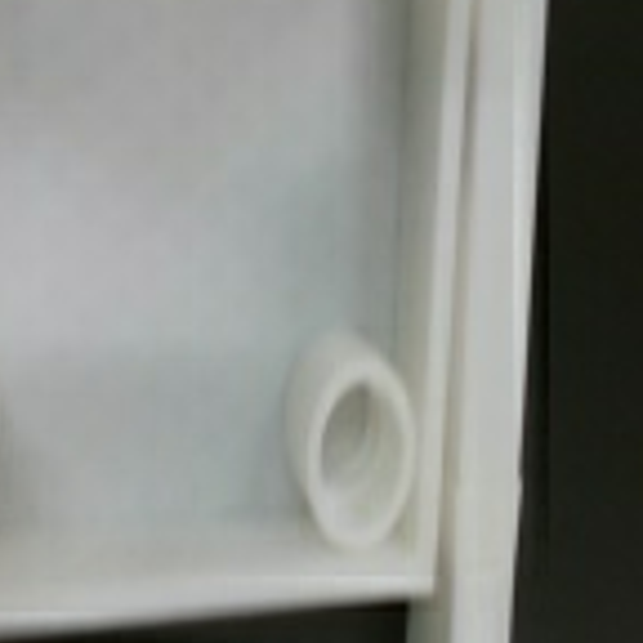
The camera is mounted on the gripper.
[request] how far is it the spot at (283,506) to the spot at (29,270)
(Unit: centimeters) Roughly is fine.
[reply] 8 cm
[request] Are the camera and the spot at (207,488) separated by more than 9 cm? Answer yes or no.
[reply] yes
[request] The spot at (283,506) — depth? (Unit: centimeters) Roughly is fine.
[reply] 22 cm
[request] I need to know: is the spot at (613,51) over 11 cm from the camera? Answer yes or no.
[reply] yes
[request] At what distance from the camera does the spot at (256,198) appear? (Unit: centimeters) Roughly is fine.
[reply] 21 cm
[request] What's the camera's distance to the spot at (140,198)? (Unit: centimeters) Roughly is fine.
[reply] 20 cm
[request] Camera-to-spot at (225,212) range? (Unit: centimeters) Roughly is fine.
[reply] 21 cm
[request] How far is the spot at (29,270) from where the picture was taken? (Unit: centimeters) Roughly is fine.
[reply] 19 cm
